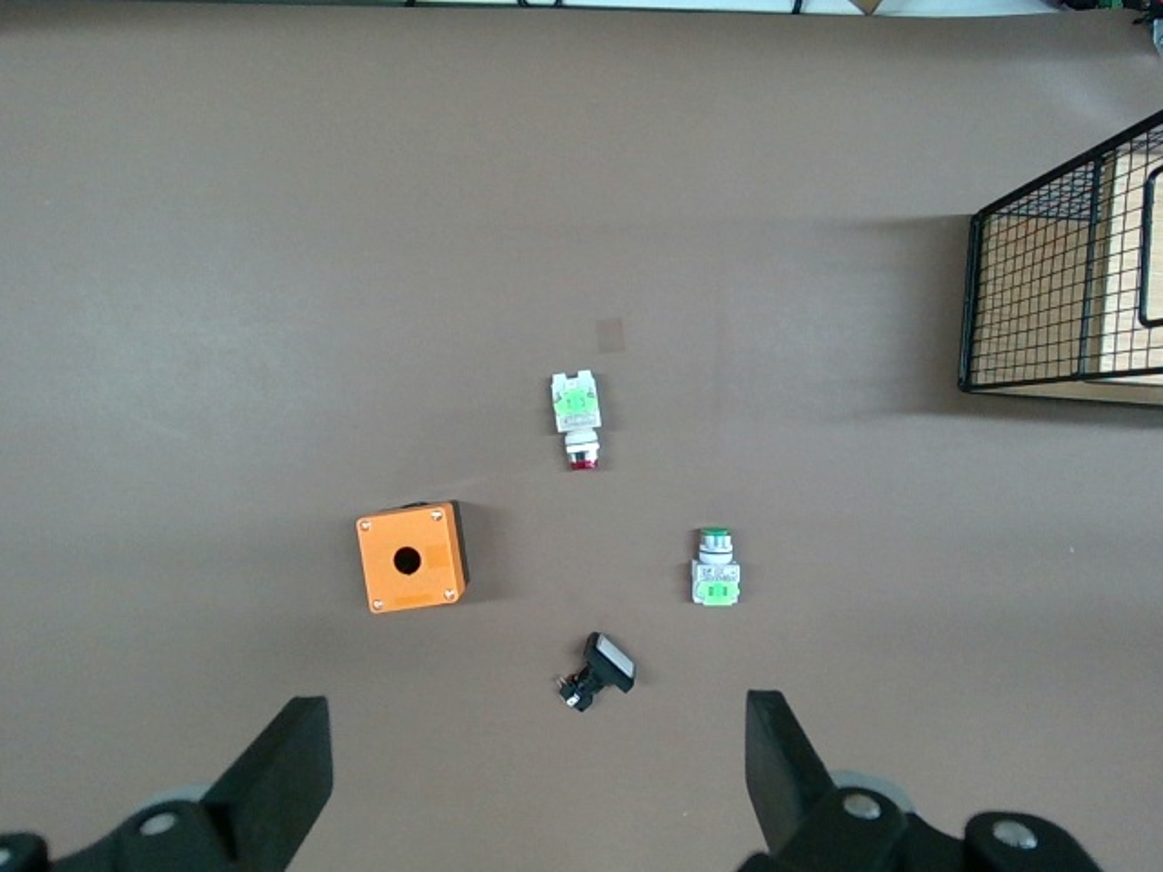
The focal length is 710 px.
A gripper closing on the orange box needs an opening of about 7.6 centimeters.
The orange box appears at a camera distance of 55.5 centimeters.
